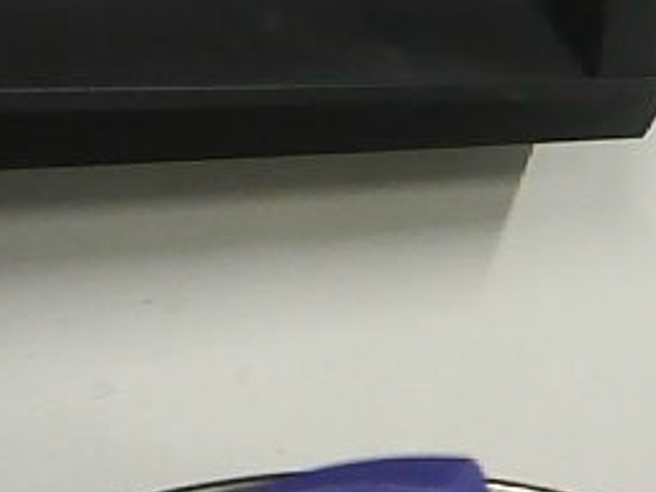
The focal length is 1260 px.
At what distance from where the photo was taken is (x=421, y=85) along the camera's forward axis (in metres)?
0.413

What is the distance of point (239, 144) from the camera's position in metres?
0.388

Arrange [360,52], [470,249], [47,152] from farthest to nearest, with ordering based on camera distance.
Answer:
1. [470,249]
2. [360,52]
3. [47,152]

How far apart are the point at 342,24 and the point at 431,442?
7.82 inches

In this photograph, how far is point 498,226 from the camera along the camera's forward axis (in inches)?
20.80

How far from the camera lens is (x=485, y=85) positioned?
0.426m

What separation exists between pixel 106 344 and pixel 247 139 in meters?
0.105

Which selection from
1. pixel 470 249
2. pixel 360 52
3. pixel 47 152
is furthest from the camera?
pixel 470 249

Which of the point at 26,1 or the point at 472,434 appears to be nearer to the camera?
the point at 26,1

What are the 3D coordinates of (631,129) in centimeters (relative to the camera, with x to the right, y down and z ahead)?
(11.3, -4.4, 46.4)

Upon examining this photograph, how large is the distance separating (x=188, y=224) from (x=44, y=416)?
0.082 metres

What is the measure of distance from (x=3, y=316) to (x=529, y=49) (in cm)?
20.0

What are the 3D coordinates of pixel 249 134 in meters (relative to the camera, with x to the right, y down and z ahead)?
(-0.023, -0.033, 0.388)

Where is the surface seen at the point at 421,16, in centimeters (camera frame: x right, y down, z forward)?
(3.2, -7.8, 43.3)

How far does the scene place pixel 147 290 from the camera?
1.491 feet

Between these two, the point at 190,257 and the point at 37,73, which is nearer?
the point at 37,73

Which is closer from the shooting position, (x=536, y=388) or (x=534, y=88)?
(x=534, y=88)

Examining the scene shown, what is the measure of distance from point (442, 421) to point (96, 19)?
238 millimetres

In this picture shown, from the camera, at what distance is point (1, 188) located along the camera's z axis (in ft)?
1.384

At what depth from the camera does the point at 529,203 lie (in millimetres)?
533

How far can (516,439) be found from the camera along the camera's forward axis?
559 mm

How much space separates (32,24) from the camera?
0.371 meters
